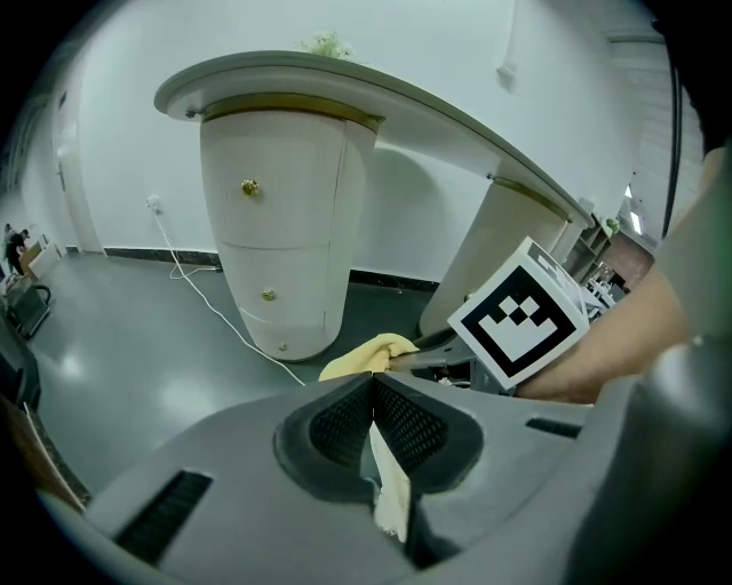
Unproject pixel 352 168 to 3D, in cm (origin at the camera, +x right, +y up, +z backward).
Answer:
(-2.9, 22.9, -28.2)

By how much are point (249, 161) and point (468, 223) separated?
97.8 centimetres

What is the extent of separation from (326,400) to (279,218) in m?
0.288

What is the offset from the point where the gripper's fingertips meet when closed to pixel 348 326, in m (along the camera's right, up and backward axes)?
(-0.101, -0.114, -0.683)

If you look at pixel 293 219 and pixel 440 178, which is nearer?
pixel 293 219

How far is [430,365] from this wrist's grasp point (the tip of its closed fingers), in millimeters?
59

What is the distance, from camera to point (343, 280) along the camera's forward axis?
1.691ft

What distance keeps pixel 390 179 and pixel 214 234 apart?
0.694 meters

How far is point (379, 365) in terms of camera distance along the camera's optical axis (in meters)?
0.198

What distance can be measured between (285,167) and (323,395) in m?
0.290

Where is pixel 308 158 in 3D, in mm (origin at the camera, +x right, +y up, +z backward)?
(-91, 202, -217)

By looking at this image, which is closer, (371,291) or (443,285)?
(443,285)

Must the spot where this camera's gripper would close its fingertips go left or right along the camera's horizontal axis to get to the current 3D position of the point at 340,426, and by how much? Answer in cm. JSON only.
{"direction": "left", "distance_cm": 2.1}

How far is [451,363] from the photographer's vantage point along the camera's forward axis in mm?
119

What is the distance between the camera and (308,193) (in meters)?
0.256

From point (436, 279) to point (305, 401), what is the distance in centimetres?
111.1

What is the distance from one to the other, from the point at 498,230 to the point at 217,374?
1.079m

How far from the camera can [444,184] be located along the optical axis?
0.699 m

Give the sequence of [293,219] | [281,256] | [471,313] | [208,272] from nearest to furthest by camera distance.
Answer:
[471,313] < [293,219] < [281,256] < [208,272]

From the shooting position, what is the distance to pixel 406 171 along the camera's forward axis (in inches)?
26.14

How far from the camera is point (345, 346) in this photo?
2.325 feet

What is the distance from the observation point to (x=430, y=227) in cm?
84.2

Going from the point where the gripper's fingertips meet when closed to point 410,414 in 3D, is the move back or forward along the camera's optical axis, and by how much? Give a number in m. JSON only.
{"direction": "back", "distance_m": 0.040}

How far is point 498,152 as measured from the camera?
20.7 cm

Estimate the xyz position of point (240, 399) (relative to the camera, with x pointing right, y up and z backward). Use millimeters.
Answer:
(-440, -377, -457)

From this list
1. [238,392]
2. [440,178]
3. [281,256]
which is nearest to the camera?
[281,256]

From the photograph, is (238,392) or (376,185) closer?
(238,392)
